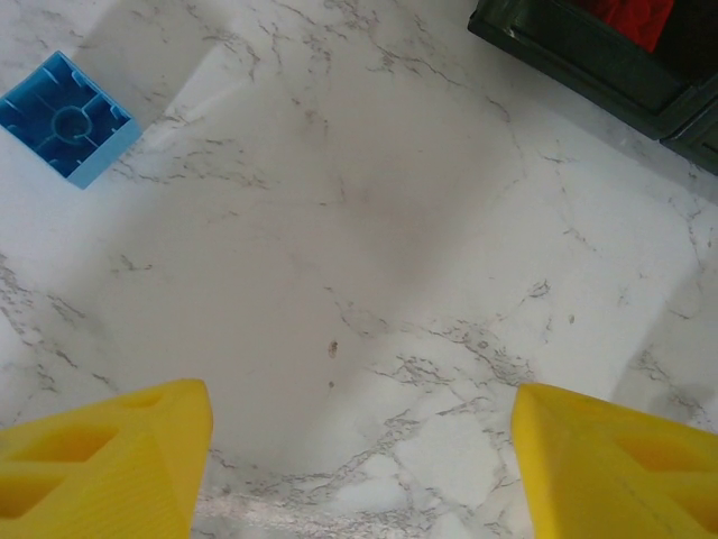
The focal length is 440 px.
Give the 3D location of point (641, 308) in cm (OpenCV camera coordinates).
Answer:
(16.7, 2.4, 25.6)

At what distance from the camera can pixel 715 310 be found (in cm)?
27.4

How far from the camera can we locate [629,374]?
9.95 inches

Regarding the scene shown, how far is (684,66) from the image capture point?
0.21 m

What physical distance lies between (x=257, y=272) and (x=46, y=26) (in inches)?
4.86

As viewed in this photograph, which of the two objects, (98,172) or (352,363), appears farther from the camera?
(352,363)

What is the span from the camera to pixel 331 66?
0.20m

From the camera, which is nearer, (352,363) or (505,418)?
(352,363)

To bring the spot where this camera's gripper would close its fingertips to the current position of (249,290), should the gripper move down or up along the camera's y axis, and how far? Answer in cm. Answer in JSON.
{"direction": "up", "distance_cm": 2.0}

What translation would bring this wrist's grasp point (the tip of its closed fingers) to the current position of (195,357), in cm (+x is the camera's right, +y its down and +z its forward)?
(-6.8, 0.8, 8.7)

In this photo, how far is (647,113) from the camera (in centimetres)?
21.0

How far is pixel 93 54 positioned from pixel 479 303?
202 millimetres

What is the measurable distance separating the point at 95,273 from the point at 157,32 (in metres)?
0.10

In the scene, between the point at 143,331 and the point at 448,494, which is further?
the point at 448,494

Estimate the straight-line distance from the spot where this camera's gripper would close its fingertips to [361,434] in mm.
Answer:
119

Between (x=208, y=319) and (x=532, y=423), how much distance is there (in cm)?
13.9

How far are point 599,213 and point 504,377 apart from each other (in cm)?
10.8

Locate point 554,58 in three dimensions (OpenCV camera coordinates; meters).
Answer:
(0.089, -0.094, 0.196)

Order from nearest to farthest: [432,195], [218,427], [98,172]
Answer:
[98,172] → [218,427] → [432,195]

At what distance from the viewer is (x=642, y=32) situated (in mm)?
212

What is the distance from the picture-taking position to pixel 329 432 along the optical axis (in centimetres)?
19.9

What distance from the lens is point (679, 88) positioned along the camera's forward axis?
203 millimetres

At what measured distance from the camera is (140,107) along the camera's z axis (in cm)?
17.7

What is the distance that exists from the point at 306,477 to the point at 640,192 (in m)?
0.24

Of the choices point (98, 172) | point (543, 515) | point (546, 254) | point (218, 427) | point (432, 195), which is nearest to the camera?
point (543, 515)

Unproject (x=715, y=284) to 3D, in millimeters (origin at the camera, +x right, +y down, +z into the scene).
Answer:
(226, 11, 274)

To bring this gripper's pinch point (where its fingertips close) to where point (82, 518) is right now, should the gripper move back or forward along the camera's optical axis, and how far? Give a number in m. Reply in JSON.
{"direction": "back", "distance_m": 0.040}
